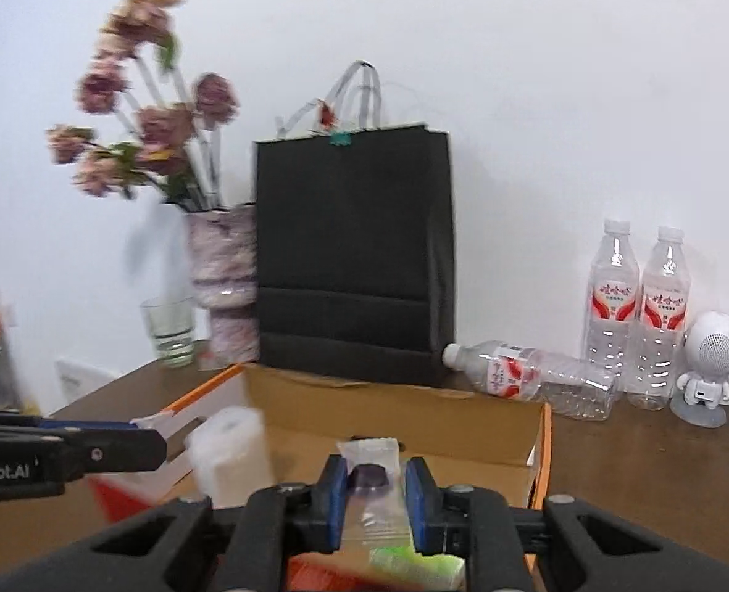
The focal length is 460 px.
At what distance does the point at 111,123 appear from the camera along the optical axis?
856mm

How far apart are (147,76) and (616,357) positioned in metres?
0.959

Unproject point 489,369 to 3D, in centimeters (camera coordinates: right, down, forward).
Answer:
(15.2, 8.7, 53.8)

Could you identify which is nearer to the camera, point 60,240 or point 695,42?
point 695,42

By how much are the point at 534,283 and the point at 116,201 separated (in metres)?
0.878

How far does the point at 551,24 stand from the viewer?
48.7 cm

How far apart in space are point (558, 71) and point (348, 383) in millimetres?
464

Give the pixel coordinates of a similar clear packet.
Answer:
[369,479]

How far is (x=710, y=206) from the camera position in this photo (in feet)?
1.473

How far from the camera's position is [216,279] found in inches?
25.73

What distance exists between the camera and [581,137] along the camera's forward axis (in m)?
0.511

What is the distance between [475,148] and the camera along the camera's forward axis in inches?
22.69

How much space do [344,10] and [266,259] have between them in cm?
40.1

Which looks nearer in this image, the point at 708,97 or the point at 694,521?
the point at 694,521

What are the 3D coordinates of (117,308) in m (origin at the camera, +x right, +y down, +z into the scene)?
(-0.595, 0.014, 0.996)

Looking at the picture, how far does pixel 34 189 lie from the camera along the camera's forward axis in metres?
1.092

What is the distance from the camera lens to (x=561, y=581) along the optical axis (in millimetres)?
65
